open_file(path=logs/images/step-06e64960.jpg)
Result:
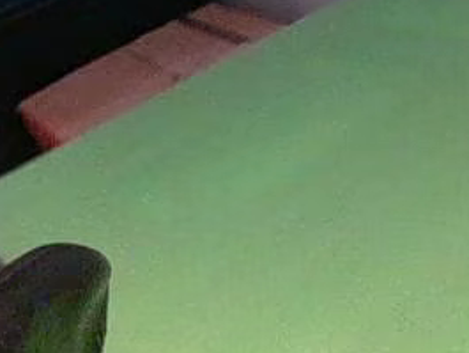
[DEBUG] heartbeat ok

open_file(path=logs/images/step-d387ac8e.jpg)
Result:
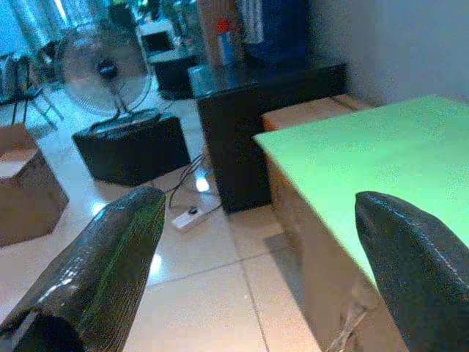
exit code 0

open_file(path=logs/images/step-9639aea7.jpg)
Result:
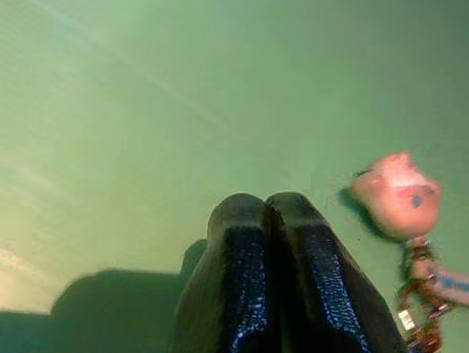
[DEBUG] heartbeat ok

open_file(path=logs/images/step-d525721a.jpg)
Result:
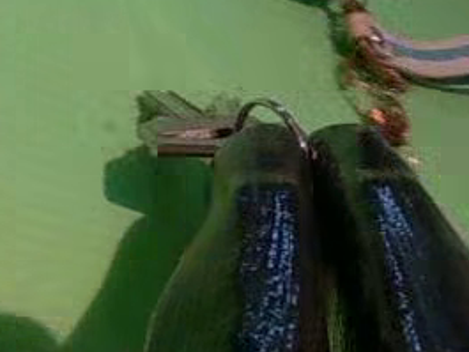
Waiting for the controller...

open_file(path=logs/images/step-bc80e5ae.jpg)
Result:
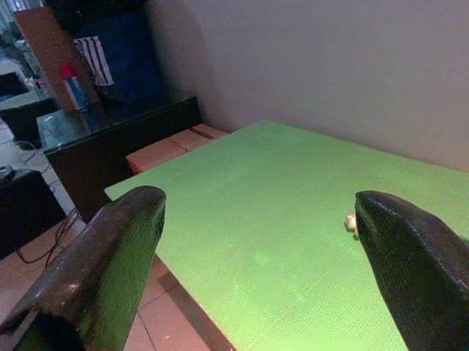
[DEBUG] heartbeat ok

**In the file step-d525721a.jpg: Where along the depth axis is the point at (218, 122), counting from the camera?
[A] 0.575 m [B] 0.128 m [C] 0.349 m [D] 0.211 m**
B

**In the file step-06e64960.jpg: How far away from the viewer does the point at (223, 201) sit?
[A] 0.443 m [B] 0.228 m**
A

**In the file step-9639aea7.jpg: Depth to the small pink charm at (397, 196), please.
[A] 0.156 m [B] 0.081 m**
A

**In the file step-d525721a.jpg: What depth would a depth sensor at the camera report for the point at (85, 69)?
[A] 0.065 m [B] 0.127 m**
B

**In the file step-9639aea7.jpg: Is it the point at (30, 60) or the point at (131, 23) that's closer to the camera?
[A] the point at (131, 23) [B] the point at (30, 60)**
B

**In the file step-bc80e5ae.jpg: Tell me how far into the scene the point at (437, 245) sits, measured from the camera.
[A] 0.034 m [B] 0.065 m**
B

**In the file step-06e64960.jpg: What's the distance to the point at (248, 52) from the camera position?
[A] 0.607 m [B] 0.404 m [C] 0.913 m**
A

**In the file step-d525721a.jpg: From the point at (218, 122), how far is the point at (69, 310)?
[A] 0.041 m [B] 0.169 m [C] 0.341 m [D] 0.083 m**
A

